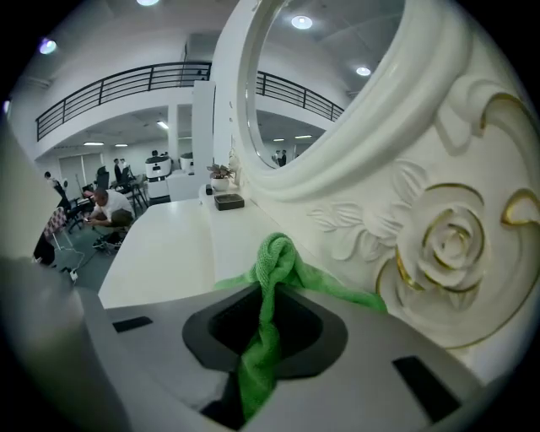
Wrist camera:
distance from camera to the spot at pixel (x=354, y=277)?
Options: 20 centimetres | 11 centimetres
11 centimetres
distance from camera to the cloth at (x=274, y=265)?
Options: 44 centimetres | 21 centimetres | 5 centimetres | 10 centimetres
10 centimetres
distance from camera to the spot at pixel (x=363, y=267)?
Options: 1 centimetre | 5 centimetres | 3 centimetres | 10 centimetres
10 centimetres
